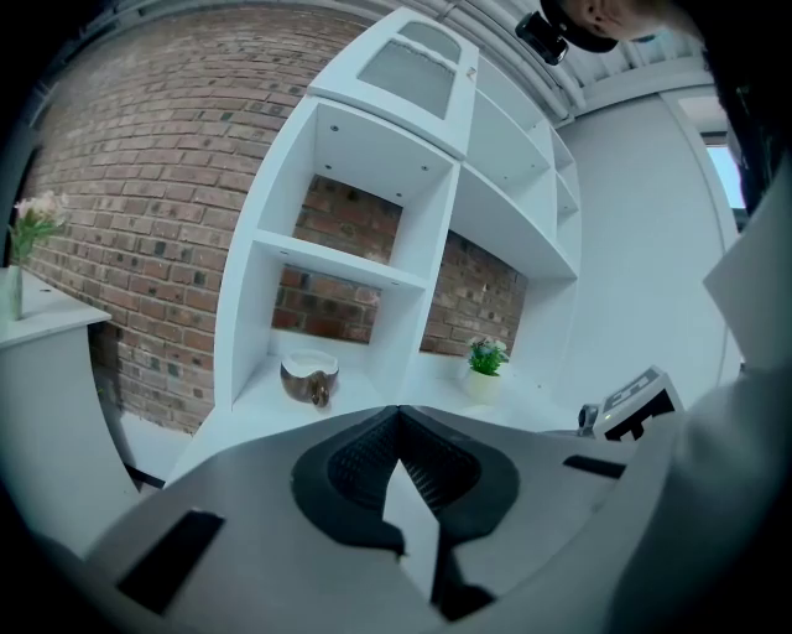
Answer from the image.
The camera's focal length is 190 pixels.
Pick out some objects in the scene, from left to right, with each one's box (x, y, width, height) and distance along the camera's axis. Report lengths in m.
brown and white bowl: [281, 349, 58, 58], 0.256 m
flower vase: [463, 369, 38, 36], 0.504 m
potted plant: [464, 337, 45, 68], 0.506 m

